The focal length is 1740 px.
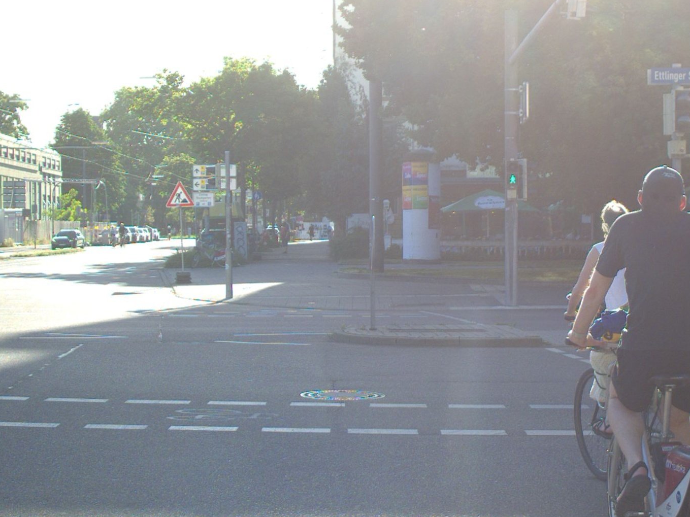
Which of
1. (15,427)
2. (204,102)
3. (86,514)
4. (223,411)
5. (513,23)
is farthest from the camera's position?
(204,102)

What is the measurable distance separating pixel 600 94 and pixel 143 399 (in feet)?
89.4

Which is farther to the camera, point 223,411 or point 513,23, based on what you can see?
point 513,23

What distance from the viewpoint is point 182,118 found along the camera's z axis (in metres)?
76.1

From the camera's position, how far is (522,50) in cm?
4200

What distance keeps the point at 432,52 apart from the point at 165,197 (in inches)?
418

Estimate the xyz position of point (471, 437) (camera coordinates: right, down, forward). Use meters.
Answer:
(0.95, 1.33, 13.01)

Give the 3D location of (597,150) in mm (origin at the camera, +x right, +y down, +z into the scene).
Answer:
(6376, -2707, 43875)

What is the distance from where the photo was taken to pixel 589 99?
40.8 meters

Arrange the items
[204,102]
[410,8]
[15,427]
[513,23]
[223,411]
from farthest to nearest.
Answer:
[204,102] > [410,8] > [513,23] > [223,411] > [15,427]

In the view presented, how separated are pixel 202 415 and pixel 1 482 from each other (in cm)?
378

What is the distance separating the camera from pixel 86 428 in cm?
1315

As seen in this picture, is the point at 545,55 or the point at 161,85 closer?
the point at 545,55

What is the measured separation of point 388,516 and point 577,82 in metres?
32.4

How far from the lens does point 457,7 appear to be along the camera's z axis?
142 feet

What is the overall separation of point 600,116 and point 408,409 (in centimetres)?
2778

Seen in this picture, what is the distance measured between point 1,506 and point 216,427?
154 inches

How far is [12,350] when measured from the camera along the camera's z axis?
20.1m

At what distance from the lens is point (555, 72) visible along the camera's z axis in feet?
137

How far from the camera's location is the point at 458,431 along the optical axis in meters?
13.4

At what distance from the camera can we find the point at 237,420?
45.4 ft

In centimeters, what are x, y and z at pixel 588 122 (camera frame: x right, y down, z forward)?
(582, -323, 4160)

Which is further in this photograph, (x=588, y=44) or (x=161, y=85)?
(x=161, y=85)
